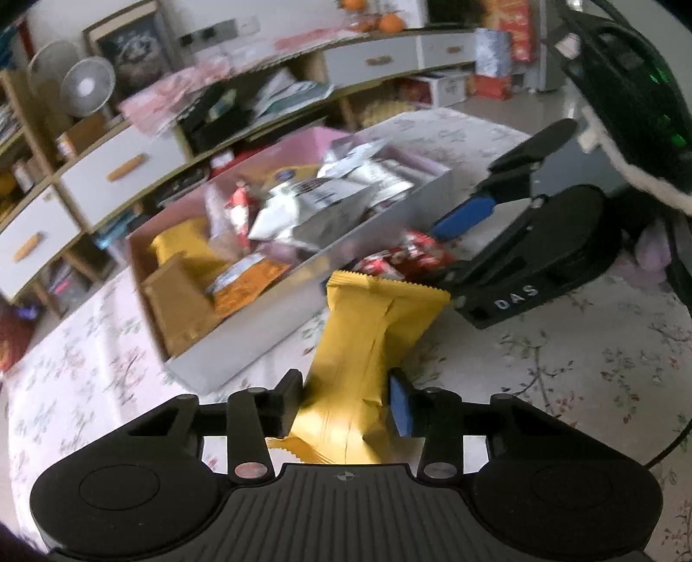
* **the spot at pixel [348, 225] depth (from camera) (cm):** 21.6
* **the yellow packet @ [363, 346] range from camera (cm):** 14.5
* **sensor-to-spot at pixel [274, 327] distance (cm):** 20.1
